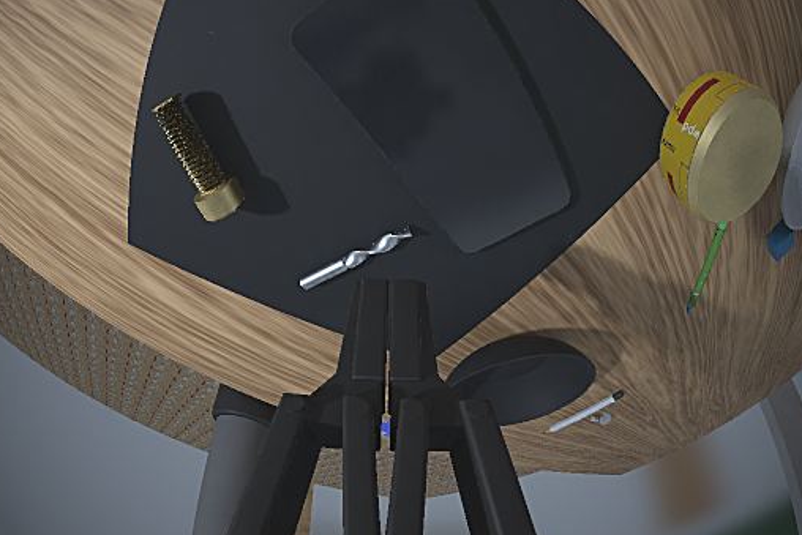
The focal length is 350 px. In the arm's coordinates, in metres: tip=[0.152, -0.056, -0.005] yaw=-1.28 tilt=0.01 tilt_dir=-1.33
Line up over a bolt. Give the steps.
Bolt: at (199, 163)
Where the gripper would land: (392, 188)
Error right in the picture ≈ -0.091 m
Error up in the picture ≈ 0.025 m
Picture right, in the arm's axes = (cos(yaw), sin(yaw)) = (cos(-1.28), sin(-1.28)) = (0.287, -0.958)
Picture up, in the arm's axes = (-sin(yaw), cos(yaw)) = (0.958, 0.287)
Move = error right × picture right + error up × picture up = -0.091 × (0.287, -0.958) + 0.025 × (0.958, 0.287) = (-0.002, 0.094) m
New position = tip + move = (0.152, -0.056) + (-0.002, 0.094) = (0.150, 0.038) m
Length of the move = √((-0.002)² + 0.094²) = 0.094 m
Lined up already (within 0.02 m)? 0.094 ≥ 0.02, so no
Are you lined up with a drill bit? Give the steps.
Drill bit: at (352, 259)
Where the gripper would land: (392, 188)
Error right in the picture ≈ -0.021 m
Error up in the picture ≈ -0.044 m
Picture right, in the arm's axes = (cos(yaw), sin(yaw)) = (cos(-1.28), sin(-1.28)) = (0.287, -0.958)
Picture up, in the arm's axes = (-sin(yaw), cos(yaw)) = (0.958, 0.287)
Move = error right × picture right + error up × picture up = -0.021 × (0.287, -0.958) + (-0.044) × (0.958, 0.287) = (-0.048, 0.007) m
New position = tip + move = (0.152, -0.056) + (-0.048, 0.007) = (0.104, -0.049) m
Length of the move = √((-0.048)² + 0.007²) = 0.049 m
Lined up (within 0.02 m)? 0.049 ≥ 0.02, so no
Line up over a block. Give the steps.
Block: at (780, 240)
Where the gripper would land: (392, 188)
Error right in the picture ≈ 0.340 m
Error up in the picture ≈ -0.001 m
Picture right, in the arm's axes = (cos(yaw), sin(yaw)) = (cos(-1.28), sin(-1.28)) = (0.287, -0.958)
Picture up, in the arm's axes = (-sin(yaw), cos(yaw)) = (0.958, 0.287)
Move = error right × picture right + error up × picture up = 0.340 × (0.287, -0.958) + (-0.001) × (0.958, 0.287) = (0.097, -0.326) m
New position = tip + move = (0.152, -0.056) + (0.097, -0.326) = (0.249, -0.382) m
Length of the move = √(0.097² + (-0.326)²) = 0.340 m
Lined up already (within 0.02 m)? 0.340 ≥ 0.02, so no
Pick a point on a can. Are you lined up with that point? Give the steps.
Can: at (720, 145)
Where the gripper would land: (392, 188)
Error right in the picture ≈ 0.154 m
Error up in the picture ≈ 0.062 m
Picture right, in the arm's axes = (cos(yaw), sin(yaw)) = (cos(-1.28), sin(-1.28)) = (0.287, -0.958)
Picture up, in the arm's axes = (-sin(yaw), cos(yaw)) = (0.958, 0.287)
Move = error right × picture right + error up × picture up = 0.154 × (0.287, -0.958) + 0.062 × (0.958, 0.287) = (0.104, -0.130) m
New position = tip + move = (0.152, -0.056) + (0.104, -0.130) = (0.256, -0.186) m
Length of the move = √(0.104² + (-0.130)²) = 0.166 m
Lined up (within 0.02 m)? 0.166 ≥ 0.02, so no
